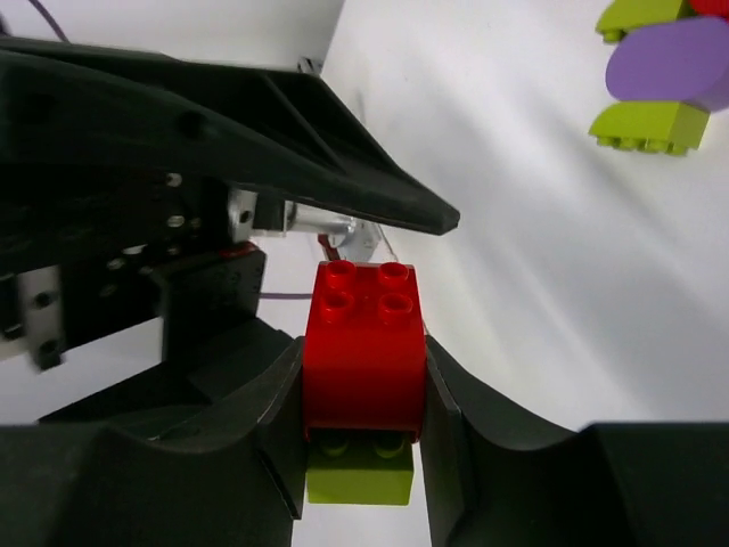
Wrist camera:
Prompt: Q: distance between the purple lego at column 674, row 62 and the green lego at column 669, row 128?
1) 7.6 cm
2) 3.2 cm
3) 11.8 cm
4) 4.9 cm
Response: 2

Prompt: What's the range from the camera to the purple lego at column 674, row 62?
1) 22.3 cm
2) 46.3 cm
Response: 1

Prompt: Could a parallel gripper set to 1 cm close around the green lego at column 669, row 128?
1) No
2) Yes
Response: 1

